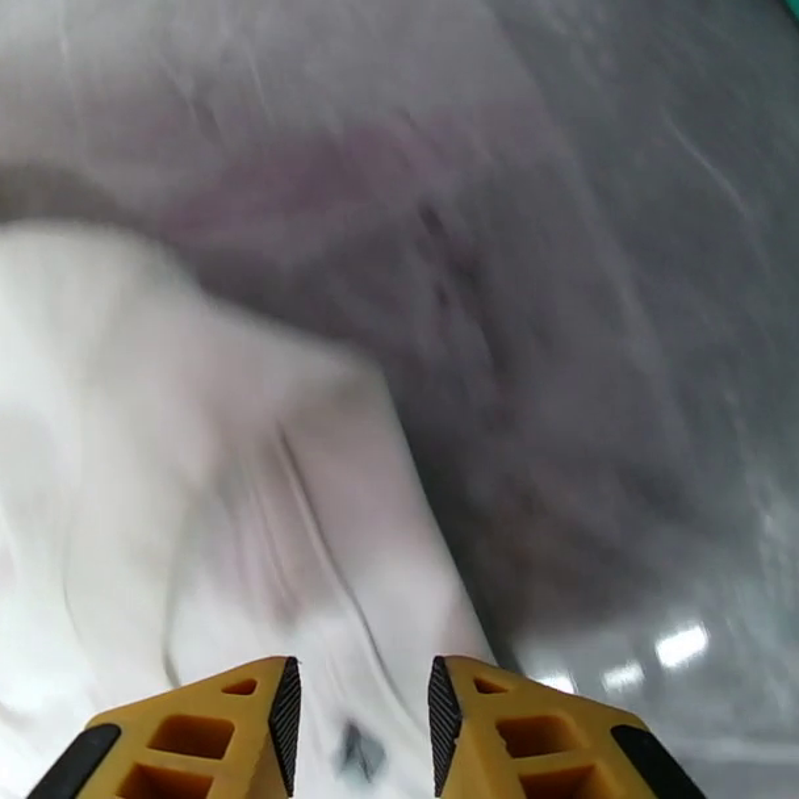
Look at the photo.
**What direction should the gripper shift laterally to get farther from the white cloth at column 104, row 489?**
right

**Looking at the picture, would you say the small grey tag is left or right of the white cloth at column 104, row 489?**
right

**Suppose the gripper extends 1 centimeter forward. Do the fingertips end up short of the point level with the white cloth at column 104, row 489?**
yes

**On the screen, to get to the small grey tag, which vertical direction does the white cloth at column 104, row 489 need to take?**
down

